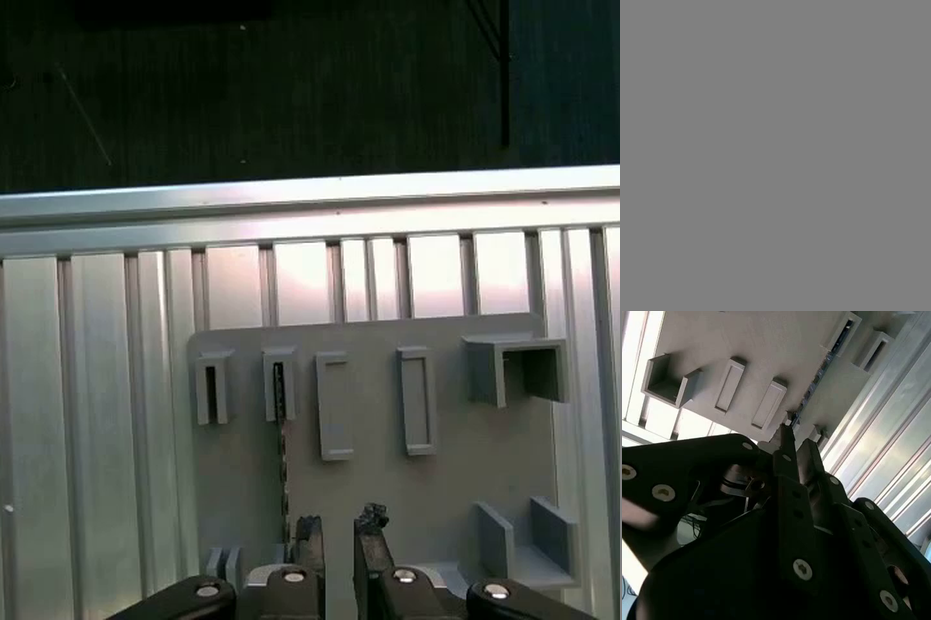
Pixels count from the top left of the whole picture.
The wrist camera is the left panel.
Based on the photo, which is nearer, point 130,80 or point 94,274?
point 94,274

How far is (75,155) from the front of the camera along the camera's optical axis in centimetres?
111.2

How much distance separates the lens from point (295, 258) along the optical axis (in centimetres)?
30.2

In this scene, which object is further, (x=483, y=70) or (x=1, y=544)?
(x=483, y=70)

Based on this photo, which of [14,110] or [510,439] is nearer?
[510,439]

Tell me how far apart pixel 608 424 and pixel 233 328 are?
9.10 inches

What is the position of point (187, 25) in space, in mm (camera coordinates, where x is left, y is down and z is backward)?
(274, -632, -1131)

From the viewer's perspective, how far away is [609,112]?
46.45 inches

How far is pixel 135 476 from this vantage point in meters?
0.293

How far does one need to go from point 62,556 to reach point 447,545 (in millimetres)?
223

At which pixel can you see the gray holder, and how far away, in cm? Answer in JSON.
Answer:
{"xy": [445, 480], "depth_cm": 29.4}

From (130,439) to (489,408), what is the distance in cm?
20.8

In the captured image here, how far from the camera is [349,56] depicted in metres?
1.148

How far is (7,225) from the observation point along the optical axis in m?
0.297

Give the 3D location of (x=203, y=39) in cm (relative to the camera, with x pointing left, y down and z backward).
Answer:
(23.7, -60.1, -113.2)

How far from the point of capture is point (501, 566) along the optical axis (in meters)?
0.263

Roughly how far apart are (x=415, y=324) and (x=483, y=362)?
44 mm

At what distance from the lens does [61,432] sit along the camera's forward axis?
0.956 ft
